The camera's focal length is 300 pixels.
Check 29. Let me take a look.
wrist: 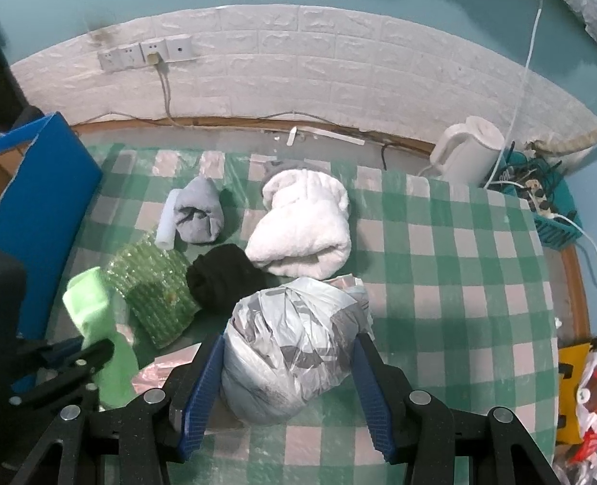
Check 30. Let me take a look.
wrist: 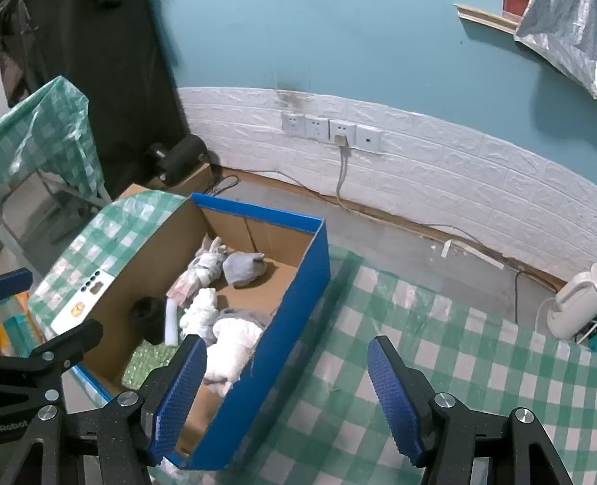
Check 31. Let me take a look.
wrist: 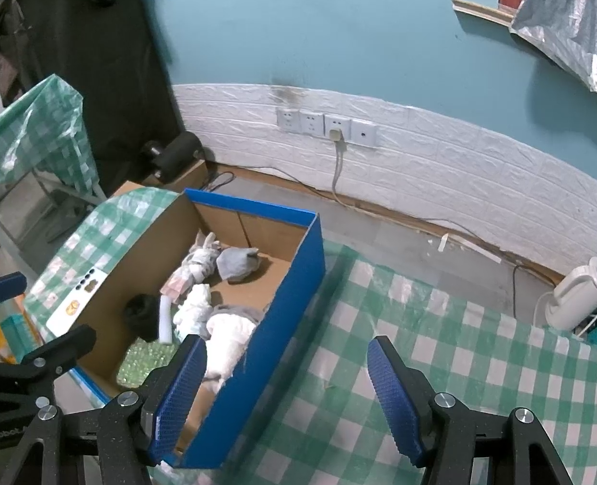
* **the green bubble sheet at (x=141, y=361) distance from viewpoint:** 32.6cm
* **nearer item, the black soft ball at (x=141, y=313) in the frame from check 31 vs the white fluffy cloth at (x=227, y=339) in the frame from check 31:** the white fluffy cloth
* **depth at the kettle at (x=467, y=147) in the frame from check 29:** 61.7cm
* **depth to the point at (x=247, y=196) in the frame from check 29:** 31.0cm
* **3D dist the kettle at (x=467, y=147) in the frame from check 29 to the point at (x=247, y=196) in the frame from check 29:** 59.2cm
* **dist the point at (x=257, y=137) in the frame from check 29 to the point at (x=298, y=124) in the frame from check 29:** 13.2cm
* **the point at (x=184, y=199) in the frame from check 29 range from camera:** 25.8cm
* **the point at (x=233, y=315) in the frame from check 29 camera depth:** 11.8cm
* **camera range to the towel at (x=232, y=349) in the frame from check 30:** 29.4cm
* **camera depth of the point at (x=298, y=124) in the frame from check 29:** 87.0cm
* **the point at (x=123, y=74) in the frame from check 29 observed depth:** 70.7cm
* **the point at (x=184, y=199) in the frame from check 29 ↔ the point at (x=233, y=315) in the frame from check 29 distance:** 17.5cm
